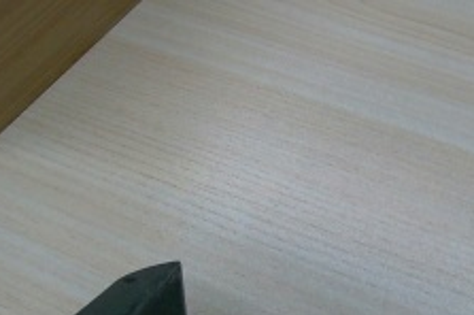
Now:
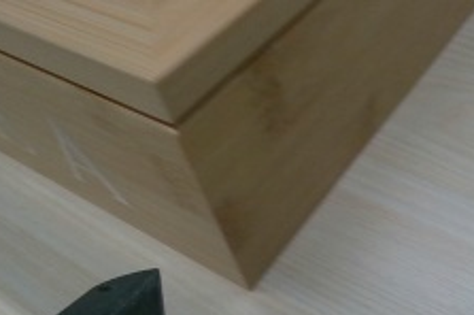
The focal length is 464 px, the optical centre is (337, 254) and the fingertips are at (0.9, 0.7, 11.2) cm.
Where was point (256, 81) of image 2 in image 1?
out of view
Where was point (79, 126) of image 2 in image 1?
out of view
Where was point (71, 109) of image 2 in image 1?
out of view
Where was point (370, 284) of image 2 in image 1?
[133, 131]
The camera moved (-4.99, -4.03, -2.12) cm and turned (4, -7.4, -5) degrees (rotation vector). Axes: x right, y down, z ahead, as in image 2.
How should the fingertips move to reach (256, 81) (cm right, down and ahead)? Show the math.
Same point in image 1: out of view, so can't triangulate
Estimated depth ≈ 12.0 cm
Right of the camera = (x - centre x) × depth / focal length = (256 - 337) × 12.0 / 464 = -2.1 cm
Down from the camera = (y - centre y) × depth / focal length = (81 - 254) × 12.0 / 464 = -4.5 cm
Offset = (right, down, depth) - fingertips = (-2.1, -4.5, 12.0) - (0.9, 0.7, 11.2) = (-3.0, -5.2, 0.8) cm
If I closed now, would that point be between the fingertips? no
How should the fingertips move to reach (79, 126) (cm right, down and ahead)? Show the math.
Same point in image 1: out of view, so can't triangulate
Estimated depth ≈ 13.4 cm
Right of the camera = (x - centre x) × depth / focal length = (79 - 337) × 13.4 / 464 = -7.5 cm
Down from the camera = (y - centre y) × depth / focal length = (126 - 254) × 13.4 / 464 = -3.7 cm
Offset = (right, down, depth) - fingertips = (-7.5, -3.7, 13.4) - (0.9, 0.7, 11.2) = (-8.4, -4.4, 2.2) cm
If I closed now, would that point be between the fingertips? no
